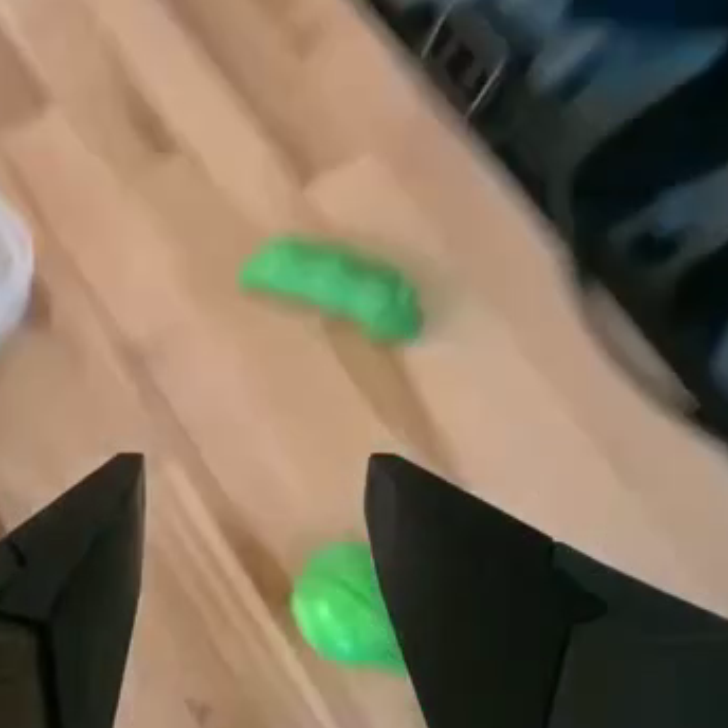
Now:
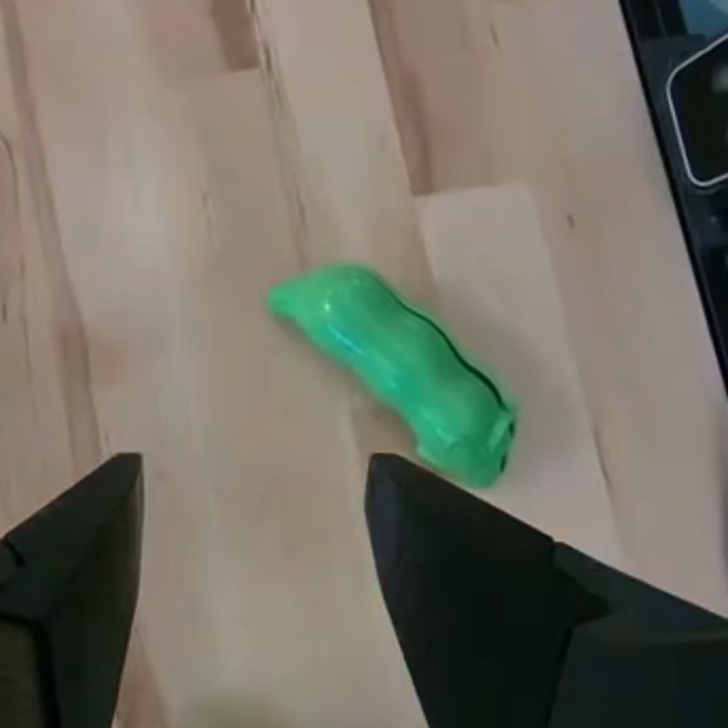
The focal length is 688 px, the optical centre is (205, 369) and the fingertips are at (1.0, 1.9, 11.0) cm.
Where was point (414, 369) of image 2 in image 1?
[339, 278]
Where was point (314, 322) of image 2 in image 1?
[271, 278]
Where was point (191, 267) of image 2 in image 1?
[183, 280]
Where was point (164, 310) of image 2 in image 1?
[176, 310]
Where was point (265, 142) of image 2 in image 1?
[198, 190]
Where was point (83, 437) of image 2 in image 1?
[158, 409]
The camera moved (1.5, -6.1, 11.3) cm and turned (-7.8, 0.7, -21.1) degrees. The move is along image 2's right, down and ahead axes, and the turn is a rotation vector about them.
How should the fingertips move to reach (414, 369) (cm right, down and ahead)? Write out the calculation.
Same point in image 1: (339, 278)
Lens distortion: small
Corrected for the turn = (339, 278) rotated by (7.8, -0.7, 21.1) degrees = (375, 238)
Disparity in y = 238 - 369 = -131 px
Pixels from centre = 238 - 369 = -131 px
Depth = (focal length * move down - pixels from centre * move ahead) / disparity = (688 * (-6.1) - (-131) * 11.3) / (-131) = (-4196.8 - (-1480.3)) / (-131) = -2716.5 / (-131) = 20.7 cm
Right of the camera = (x - centre x) * depth / focal length = (414 - 205) * 20.7 / 688 = 6.3 cm
Down from the camera = (y - centre y) * depth / focal length = (369 - 369) * 20.7 / 688 = 0.0 cm
Offset = (right, down, depth) - fingertips = (6.3, 0.0, 20.7) - (1.0, 1.9, 11.0) = (5.3, -1.9, 9.7) cm
If I closed now, would that point be between the fingertips? no
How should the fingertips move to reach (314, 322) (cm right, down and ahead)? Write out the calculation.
Same point in image 1: (271, 278)
Lens distortion: small
Corrected for the turn = (271, 278) rotated by (7.8, -0.7, 21.1) degrees = (311, 212)
Disparity in y = 212 - 322 = -110 px
Pixels from centre = 212 - 369 = -157 px
Depth = (focal length * move down - pixels from centre * move ahead) / disparity = (688 * (-6.1) - (-157) * 11.3) / (-110) = (-4196.8 - (-1774.1)) / (-110) = -2422.7 / (-110) = 22.0 cm
Right of the camera = (x - centre x) * depth / focal length = (314 - 205) * 22.0 / 688 = 3.5 cm
Down from the camera = (y - centre y) * depth / focal length = (322 - 369) * 22.0 / 688 = -1.5 cm
Offset = (right, down, depth) - fingertips = (3.5, -1.5, 22.0) - (1.0, 1.9, 11.0) = (2.5, -3.4, 11.0) cm
If I closed now, would that point be between the fingertips? no
